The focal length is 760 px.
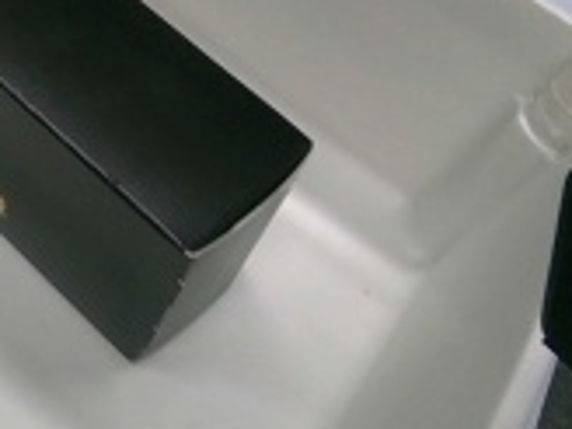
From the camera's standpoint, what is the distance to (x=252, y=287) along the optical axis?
0.22m

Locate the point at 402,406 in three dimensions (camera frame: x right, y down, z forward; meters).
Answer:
(0.024, 0.041, 0.174)

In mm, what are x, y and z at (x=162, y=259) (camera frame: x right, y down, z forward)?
(-26, 9, 156)

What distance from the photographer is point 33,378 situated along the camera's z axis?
0.18 meters

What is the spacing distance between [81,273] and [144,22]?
63 mm

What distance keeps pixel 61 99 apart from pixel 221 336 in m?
0.08

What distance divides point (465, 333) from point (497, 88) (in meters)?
0.08

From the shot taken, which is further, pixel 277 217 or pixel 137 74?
pixel 277 217

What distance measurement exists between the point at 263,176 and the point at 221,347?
59mm

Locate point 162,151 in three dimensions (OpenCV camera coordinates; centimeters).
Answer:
(-2.7, -1.3, 16.1)

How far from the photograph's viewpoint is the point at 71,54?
0.17 metres

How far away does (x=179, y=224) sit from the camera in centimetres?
15.3

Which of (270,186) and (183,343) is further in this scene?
(183,343)

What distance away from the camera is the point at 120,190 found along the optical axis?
0.500 feet

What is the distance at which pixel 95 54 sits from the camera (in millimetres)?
169

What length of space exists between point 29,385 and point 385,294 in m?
0.11

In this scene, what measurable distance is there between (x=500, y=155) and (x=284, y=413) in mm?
93

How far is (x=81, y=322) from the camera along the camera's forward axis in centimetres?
19.4

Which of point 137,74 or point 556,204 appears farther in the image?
point 556,204

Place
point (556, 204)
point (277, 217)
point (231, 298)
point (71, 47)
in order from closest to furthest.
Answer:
1. point (71, 47)
2. point (556, 204)
3. point (231, 298)
4. point (277, 217)

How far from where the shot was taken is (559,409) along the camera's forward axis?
1134mm

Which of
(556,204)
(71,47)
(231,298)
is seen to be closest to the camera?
(71,47)

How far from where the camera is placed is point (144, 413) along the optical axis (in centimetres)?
18.9
